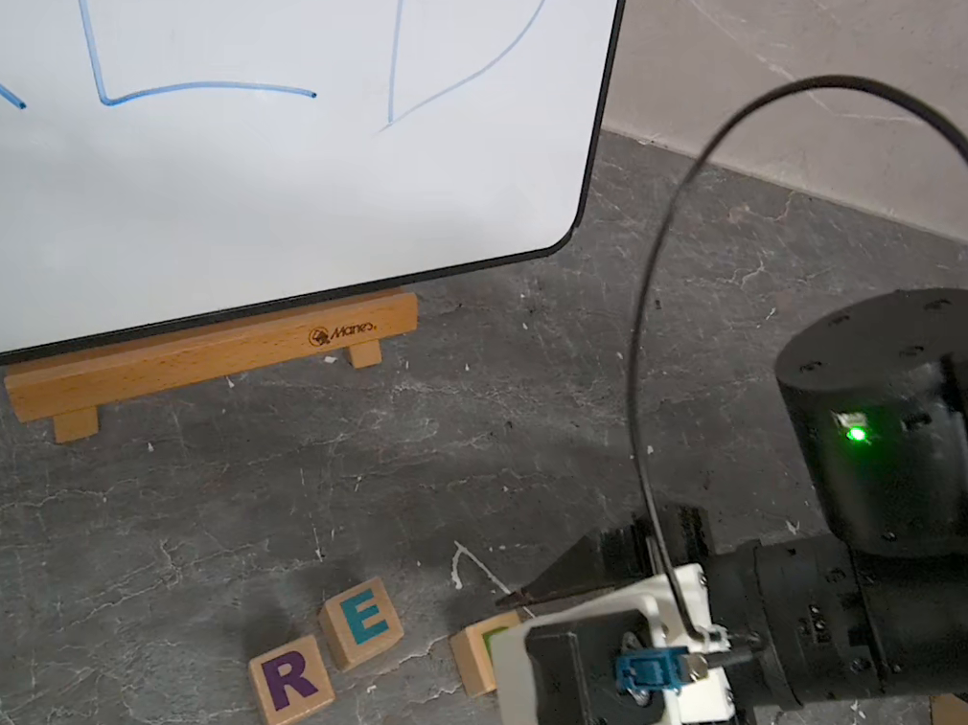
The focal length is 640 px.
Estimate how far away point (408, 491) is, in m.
0.364
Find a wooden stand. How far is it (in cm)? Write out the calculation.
Location: (61, 388)
Edge pixels: (14, 410), (417, 317)
Span in pixels = sqrt((417 - 14)^2 + (410 - 317)^2) = 414 px
Physical span ≈ 18.9 cm
Depth = focal length * physical span / span in pixels = 640 * 18.9 / 414 = 29.2 cm
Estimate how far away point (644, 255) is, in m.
0.508
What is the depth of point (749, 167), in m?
0.601
